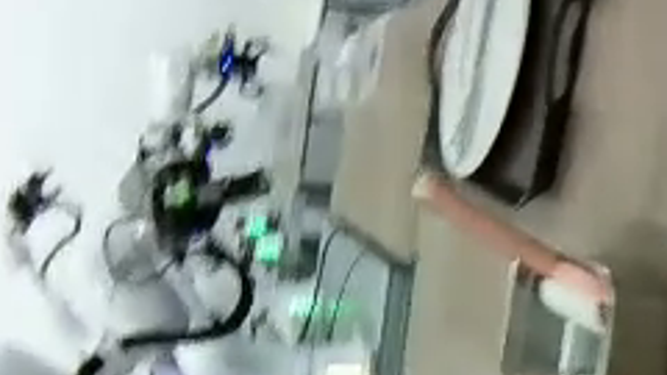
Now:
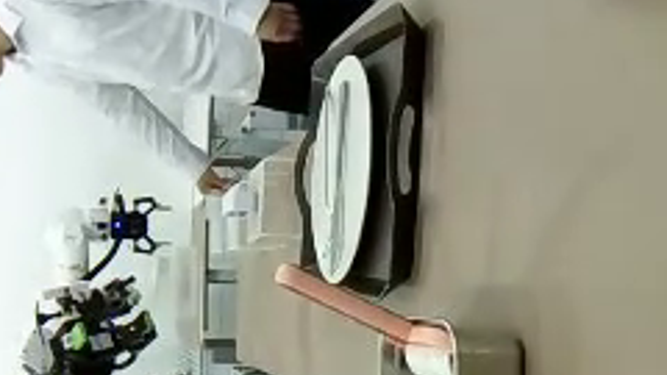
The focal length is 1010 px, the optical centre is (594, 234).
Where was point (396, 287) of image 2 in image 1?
[535, 198]
